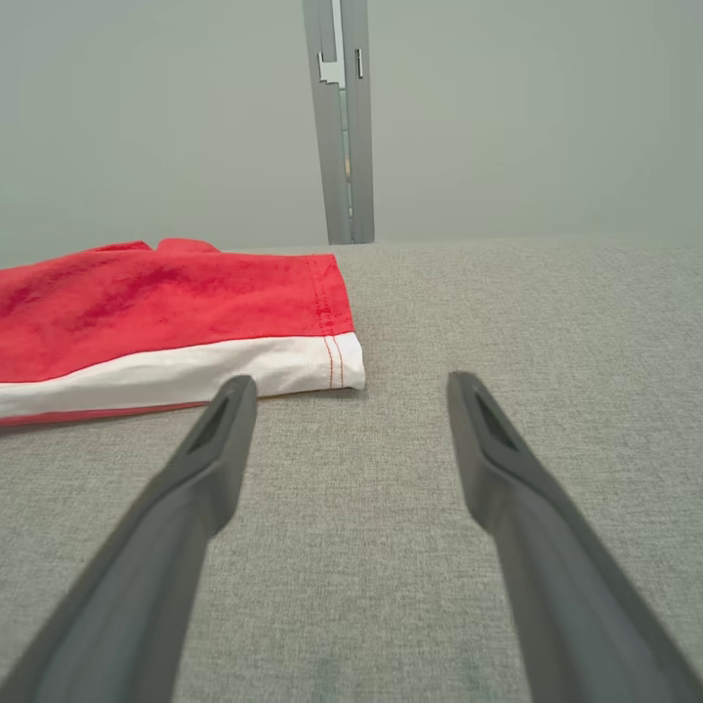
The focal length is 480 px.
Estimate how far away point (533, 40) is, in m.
0.588
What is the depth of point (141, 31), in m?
0.608
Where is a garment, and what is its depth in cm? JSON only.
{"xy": [110, 330], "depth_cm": 26.1}
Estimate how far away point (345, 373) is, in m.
0.248
